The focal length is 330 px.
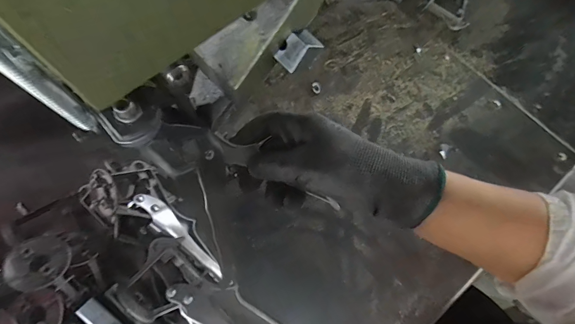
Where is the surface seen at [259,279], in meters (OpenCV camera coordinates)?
(-0.029, 0.122, 0.342)

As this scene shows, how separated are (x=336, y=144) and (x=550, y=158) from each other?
314mm

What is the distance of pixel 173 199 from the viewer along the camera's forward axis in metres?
0.353

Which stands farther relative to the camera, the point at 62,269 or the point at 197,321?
the point at 197,321

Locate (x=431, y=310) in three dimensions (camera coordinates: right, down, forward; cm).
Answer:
(14.5, 15.0, 33.4)

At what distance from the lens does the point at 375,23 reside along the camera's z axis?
1.492ft

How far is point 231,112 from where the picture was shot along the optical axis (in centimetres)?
40.1

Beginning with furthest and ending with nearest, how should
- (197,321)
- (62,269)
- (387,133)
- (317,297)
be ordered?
1. (387,133)
2. (317,297)
3. (197,321)
4. (62,269)

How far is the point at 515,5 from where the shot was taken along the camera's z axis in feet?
1.534

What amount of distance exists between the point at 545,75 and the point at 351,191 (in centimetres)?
37.8

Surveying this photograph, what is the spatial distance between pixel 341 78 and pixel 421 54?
0.118 m

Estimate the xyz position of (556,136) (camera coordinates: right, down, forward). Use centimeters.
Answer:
(32.9, -3.1, 40.5)

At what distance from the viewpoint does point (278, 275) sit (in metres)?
0.346

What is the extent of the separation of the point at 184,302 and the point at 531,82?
494mm

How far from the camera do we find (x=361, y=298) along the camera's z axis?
33.9 cm

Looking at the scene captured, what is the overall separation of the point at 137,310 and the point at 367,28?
425mm

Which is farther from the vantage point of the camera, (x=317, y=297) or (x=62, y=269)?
(x=317, y=297)

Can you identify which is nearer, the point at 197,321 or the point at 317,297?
the point at 197,321

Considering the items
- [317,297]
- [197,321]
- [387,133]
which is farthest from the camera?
[387,133]

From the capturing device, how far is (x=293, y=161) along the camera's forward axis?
0.261 m

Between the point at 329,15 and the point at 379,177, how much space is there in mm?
306

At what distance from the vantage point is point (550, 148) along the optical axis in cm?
40.3

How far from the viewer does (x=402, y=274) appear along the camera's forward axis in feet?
1.141
